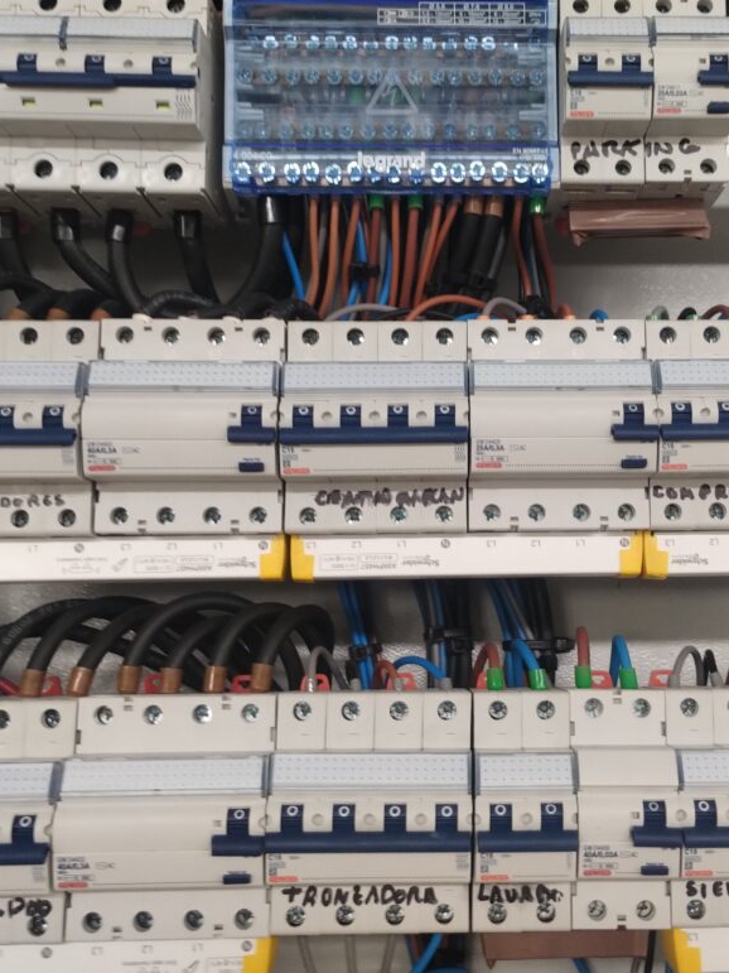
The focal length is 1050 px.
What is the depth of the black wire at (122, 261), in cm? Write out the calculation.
Opposite edges: (114, 209), (132, 313)
Actual size ≈ 4.5 cm
Apparent size = √((132 - 114)² + (313 - 209)²) = 106 px
Distance from the camera = focal length · actual size / apparent size = 1050 · 4.5 / 106 = 44.6 cm
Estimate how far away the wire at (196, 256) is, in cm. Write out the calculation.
Opposite edges: (185, 210), (203, 299)
Actual size ≈ 3.9 cm
Apparent size = √((203 - 185)² + (299 - 210)²) = 91 px
Distance from the camera = focal length · actual size / apparent size = 1050 · 3.9 / 91 = 45.0 cm
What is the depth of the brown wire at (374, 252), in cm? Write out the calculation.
Opposite edges: (378, 201), (371, 302)
Actual size ≈ 4.5 cm
Apparent size = √((378 - 371)² + (302 - 201)²) = 101 px
Distance from the camera = focal length · actual size / apparent size = 1050 · 4.5 / 101 = 46.8 cm
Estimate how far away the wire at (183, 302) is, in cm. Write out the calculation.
Opposite edges: (139, 305), (218, 305)
Actual size ≈ 3.4 cm
Apparent size = 218 - 139 = 79 px
Distance from the camera = focal length · actual size / apparent size = 1050 · 3.4 / 79 = 45.2 cm
